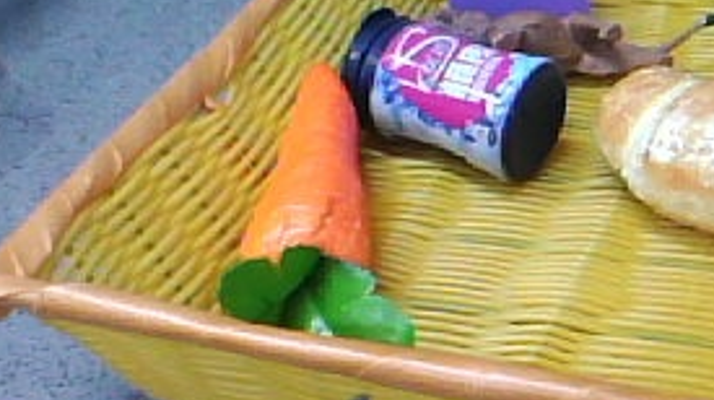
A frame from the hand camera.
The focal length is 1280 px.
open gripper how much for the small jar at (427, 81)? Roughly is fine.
4cm
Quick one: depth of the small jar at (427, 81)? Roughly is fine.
48cm
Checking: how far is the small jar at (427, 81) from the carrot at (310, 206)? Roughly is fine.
11cm
